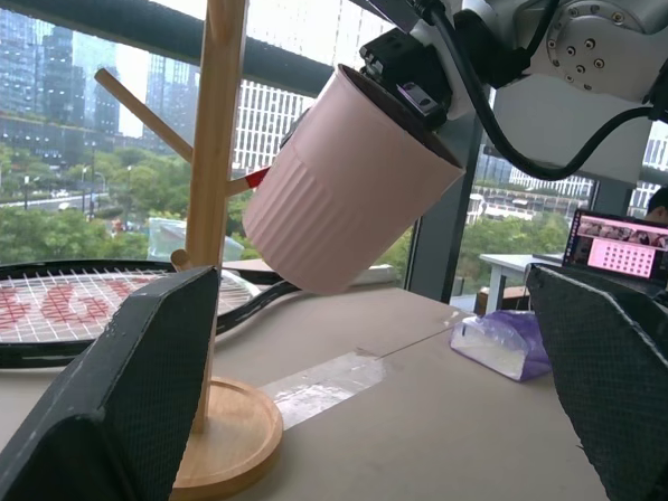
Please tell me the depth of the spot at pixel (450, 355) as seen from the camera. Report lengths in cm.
48.7
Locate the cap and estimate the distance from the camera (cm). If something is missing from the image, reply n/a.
n/a
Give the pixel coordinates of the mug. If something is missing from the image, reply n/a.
(345, 185)
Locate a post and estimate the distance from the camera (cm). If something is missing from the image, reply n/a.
(216, 151), 22.1 cm
